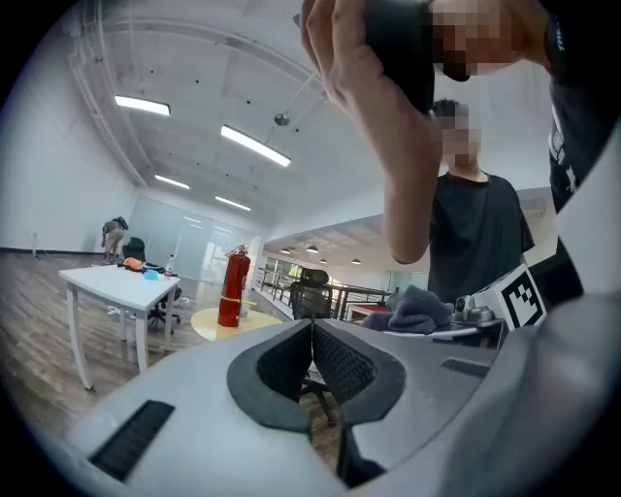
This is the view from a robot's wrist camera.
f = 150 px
camera to the surface at x=355, y=129 distance pls
In feet, please. Relative to the camera, the surface at x=355, y=129 sits at a depth of 7.1 ft.
Can you tell if the surface at x=174, y=264 is closer to the camera than the surface at x=264, y=260? (Y/N) Y
Need depth of the surface at x=313, y=161 from the camera. In feet, please. Along the camera's viewing axis, the surface at x=313, y=161 is 10.7 ft out.
Tell me the distance from the viewpoint to the surface at x=298, y=246. In feet, please. The depth of the surface at x=298, y=246 is 20.8 ft.
How far from the camera would you say the surface at x=300, y=225 is in feet? From the viewpoint of this photo, the surface at x=300, y=225 is 13.4 ft away.
